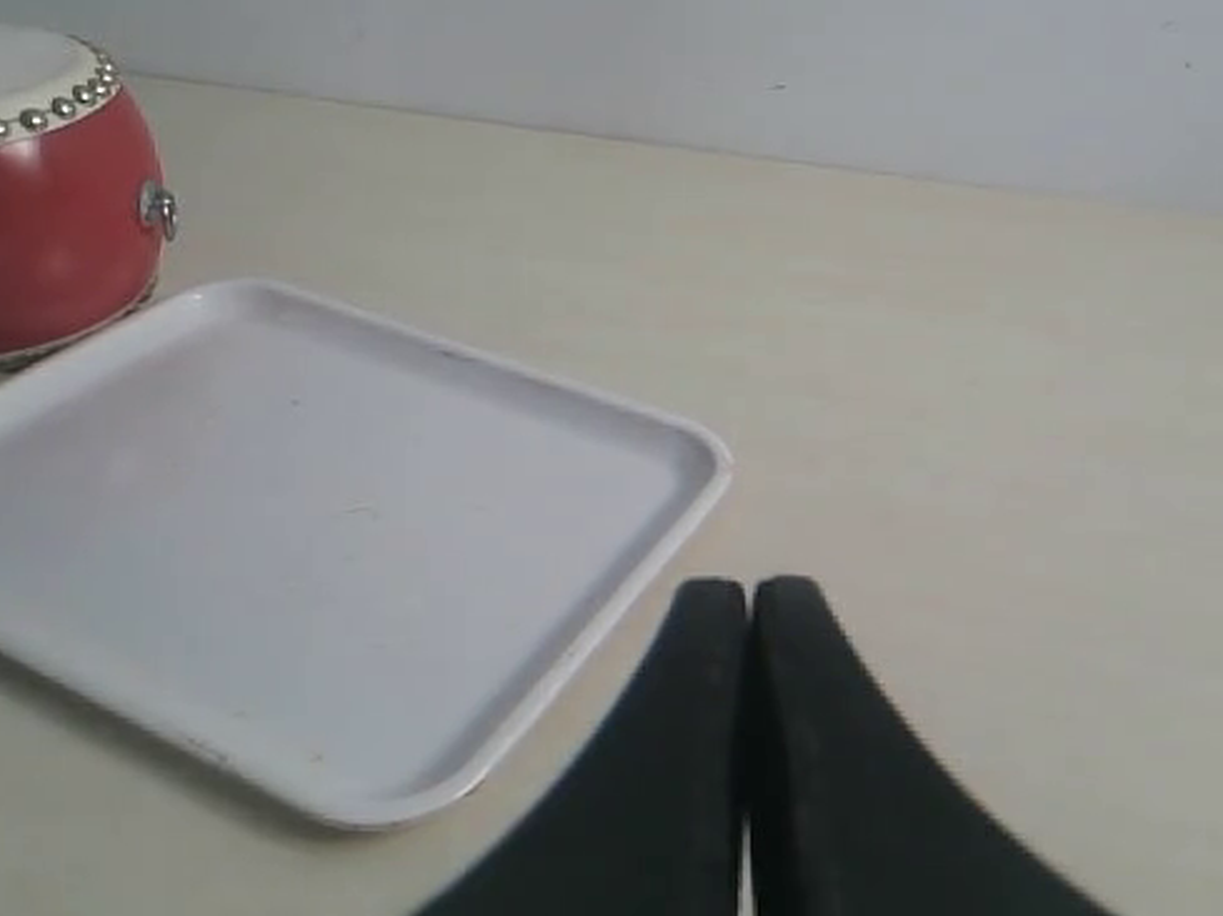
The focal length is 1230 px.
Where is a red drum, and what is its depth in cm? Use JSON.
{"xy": [58, 206], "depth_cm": 45.2}
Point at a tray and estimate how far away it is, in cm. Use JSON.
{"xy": [308, 536], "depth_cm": 40.4}
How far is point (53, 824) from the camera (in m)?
0.310
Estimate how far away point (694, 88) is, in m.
0.695
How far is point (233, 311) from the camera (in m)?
0.521
